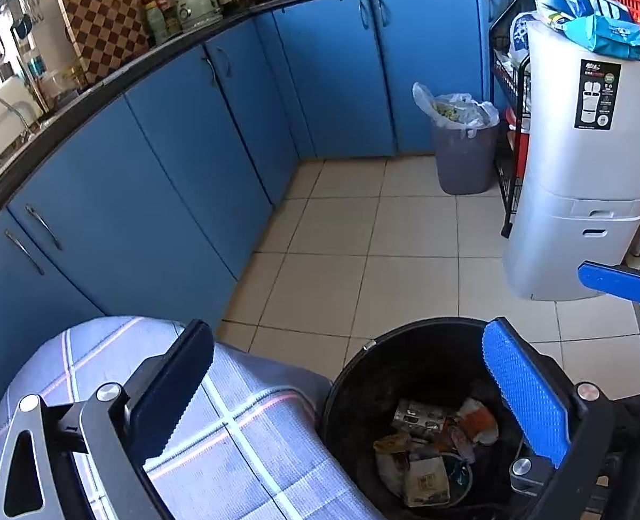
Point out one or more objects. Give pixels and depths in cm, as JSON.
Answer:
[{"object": "black round trash bin", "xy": [349, 383], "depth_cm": 29.5}, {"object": "checked grey cloth", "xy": [242, 452], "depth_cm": 19.7}, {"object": "orange-and-white wrapper", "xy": [477, 425], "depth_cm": 39.1}, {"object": "grey lined waste bin", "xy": [461, 148], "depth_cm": 96.2}, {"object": "white tall appliance", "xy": [594, 180], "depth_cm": 46.3}]

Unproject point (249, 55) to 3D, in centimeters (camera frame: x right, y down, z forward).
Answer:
(-26.9, -71.7, 99.3)

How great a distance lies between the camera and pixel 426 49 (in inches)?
36.81

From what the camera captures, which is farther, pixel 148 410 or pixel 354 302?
pixel 354 302

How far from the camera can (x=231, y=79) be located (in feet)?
3.04

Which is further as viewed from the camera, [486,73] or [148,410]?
[486,73]

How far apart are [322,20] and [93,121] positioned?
848mm

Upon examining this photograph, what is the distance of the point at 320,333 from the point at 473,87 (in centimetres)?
100.9

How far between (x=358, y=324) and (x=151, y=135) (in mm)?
738

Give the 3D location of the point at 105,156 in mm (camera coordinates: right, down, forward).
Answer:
(-460, -205, 565)

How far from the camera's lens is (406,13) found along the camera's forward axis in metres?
0.85

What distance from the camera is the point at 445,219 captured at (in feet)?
3.51

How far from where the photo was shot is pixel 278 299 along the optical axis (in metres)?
1.04

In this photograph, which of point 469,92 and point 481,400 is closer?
point 481,400

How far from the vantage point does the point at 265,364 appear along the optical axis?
0.26 m

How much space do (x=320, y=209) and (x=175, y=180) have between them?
0.61m

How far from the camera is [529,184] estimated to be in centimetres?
61.9

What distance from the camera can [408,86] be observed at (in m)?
1.07
